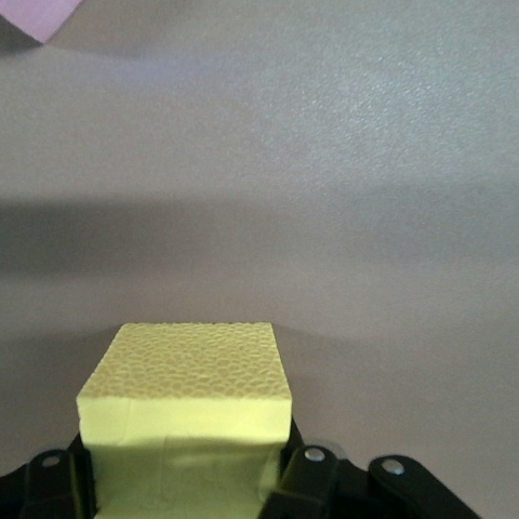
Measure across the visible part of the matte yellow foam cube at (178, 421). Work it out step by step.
Physical size ≈ 5.7 cm
Endpoints: (80, 421), (290, 421)
Size in the image = 290 - 80 = 210 px
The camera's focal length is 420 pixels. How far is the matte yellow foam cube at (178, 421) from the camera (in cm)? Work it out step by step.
Depth = focal length × physical size / size in the image = 420 × 5.7 / 210 = 11.4 cm
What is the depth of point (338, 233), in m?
0.162
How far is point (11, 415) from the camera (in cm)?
17.8
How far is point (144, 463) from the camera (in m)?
0.115
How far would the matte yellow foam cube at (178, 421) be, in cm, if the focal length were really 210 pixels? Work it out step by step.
Depth = focal length × physical size / size in the image = 210 × 5.7 / 210 = 5.7 cm
